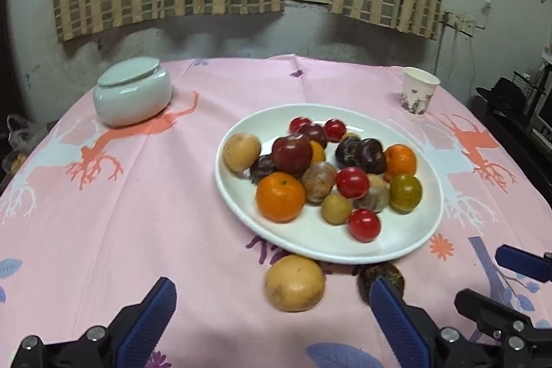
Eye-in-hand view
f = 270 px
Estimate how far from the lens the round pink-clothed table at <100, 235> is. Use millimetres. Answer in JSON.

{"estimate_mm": 227}

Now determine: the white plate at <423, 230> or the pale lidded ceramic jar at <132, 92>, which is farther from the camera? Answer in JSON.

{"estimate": "pale lidded ceramic jar"}

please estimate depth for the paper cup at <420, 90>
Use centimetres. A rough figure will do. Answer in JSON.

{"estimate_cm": 38}

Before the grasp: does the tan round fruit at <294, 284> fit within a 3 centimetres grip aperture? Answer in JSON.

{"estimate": false}

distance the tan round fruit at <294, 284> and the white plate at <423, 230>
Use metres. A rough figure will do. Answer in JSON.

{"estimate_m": 0.14}

